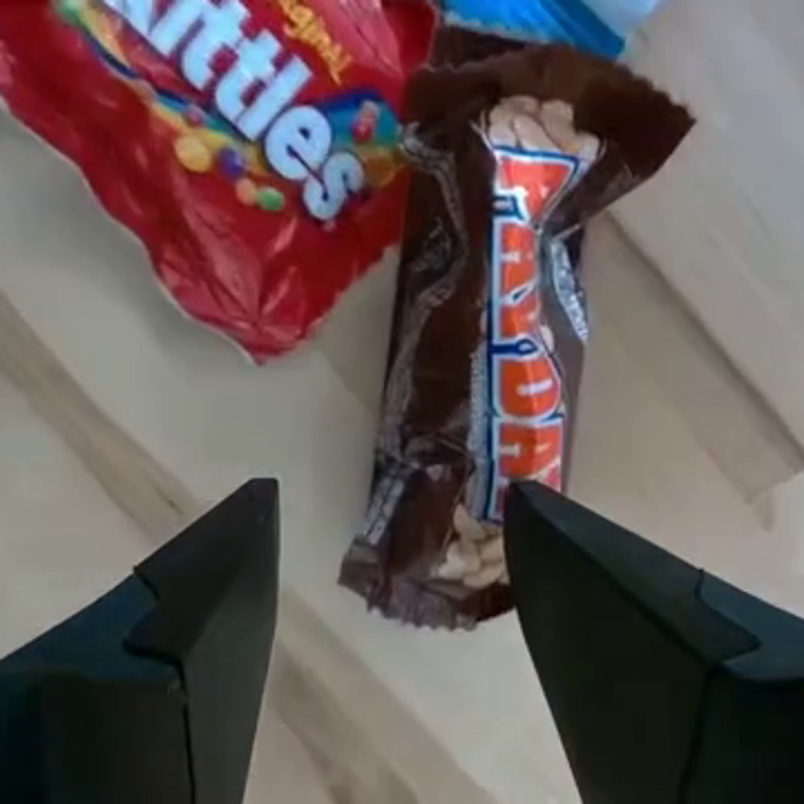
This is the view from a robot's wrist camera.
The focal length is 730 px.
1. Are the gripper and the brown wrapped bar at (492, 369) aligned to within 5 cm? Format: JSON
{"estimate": true}
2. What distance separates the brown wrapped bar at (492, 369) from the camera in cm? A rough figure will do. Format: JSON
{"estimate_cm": 11}
